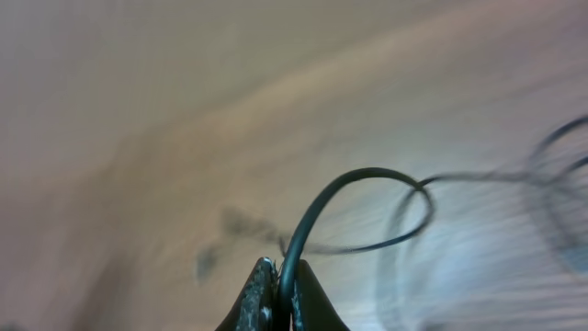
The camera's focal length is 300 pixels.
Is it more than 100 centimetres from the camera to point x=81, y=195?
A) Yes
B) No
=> B
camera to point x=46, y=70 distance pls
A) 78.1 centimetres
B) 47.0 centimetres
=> B
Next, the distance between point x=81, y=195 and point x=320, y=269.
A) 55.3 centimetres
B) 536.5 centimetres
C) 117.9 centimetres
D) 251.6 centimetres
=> A
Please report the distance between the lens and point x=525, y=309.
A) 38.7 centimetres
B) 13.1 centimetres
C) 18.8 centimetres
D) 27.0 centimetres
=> D
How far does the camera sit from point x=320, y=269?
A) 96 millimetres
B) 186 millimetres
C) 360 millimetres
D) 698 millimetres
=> C
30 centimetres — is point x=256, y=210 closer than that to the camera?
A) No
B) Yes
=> A
